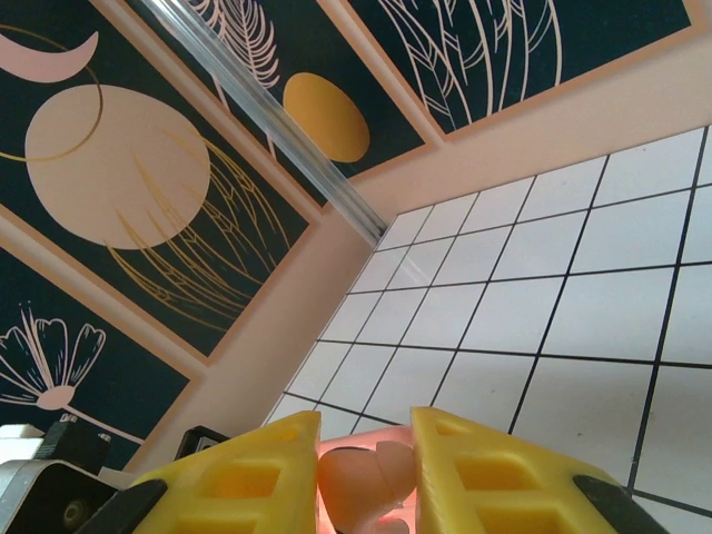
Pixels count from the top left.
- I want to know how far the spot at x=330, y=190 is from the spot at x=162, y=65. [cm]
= 35.6
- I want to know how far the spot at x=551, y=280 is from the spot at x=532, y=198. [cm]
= 17.0
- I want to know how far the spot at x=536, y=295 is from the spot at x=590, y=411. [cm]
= 15.1
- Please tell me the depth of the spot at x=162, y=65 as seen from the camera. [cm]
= 71.4
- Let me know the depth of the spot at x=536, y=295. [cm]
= 46.9
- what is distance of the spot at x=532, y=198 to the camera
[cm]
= 59.5
